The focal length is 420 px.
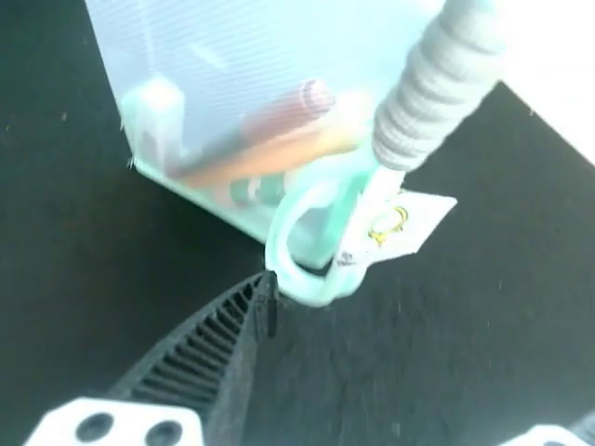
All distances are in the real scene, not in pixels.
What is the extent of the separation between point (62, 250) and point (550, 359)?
28.1 cm

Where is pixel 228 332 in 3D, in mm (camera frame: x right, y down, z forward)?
(-20, 28, 107)

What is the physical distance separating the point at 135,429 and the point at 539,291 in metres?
0.271

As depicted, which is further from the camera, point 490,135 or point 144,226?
point 490,135

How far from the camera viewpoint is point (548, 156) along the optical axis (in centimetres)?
32.8

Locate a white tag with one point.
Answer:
(395, 224)

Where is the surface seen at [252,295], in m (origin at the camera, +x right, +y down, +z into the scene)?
(-0.017, 0.022, 0.125)

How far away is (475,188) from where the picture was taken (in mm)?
296

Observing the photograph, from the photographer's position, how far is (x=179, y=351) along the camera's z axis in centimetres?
10.0

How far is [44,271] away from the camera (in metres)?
0.202

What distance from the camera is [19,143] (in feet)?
0.755

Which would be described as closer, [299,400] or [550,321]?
[299,400]

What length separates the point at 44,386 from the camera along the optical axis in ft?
0.595

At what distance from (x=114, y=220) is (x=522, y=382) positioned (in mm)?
244

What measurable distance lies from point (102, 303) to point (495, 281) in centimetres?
22.9

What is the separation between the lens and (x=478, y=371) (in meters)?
0.239

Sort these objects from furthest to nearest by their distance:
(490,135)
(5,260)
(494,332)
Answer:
(490,135) → (494,332) → (5,260)

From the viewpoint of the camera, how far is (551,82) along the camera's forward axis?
32.5 cm
